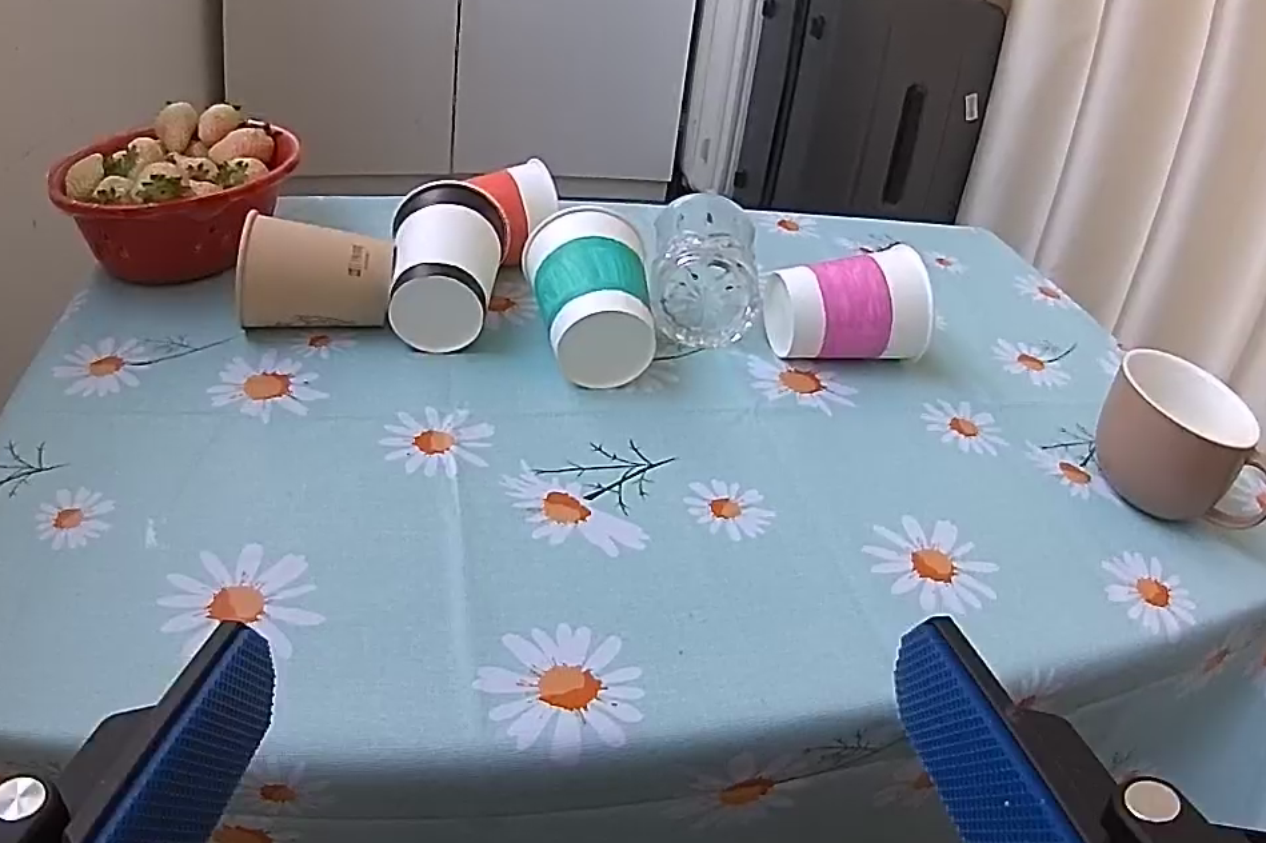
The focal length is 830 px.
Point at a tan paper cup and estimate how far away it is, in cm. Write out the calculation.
Location: (310, 271)
Edge pixels: (313, 224), (313, 328)
Span in the image = 328 - 224 = 104 px
Actual span ≈ 6.0 cm
Distance = focal length * actual span / span in the image = 830 * 6.0 / 104 = 47.9 cm
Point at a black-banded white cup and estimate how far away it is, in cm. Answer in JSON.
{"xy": [440, 278], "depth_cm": 43.7}
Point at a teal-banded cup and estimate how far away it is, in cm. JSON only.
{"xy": [590, 298], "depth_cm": 42.9}
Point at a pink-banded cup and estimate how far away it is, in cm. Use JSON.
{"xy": [850, 304], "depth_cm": 47.2}
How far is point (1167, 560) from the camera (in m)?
0.373
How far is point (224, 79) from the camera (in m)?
1.553
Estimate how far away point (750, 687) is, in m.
0.298
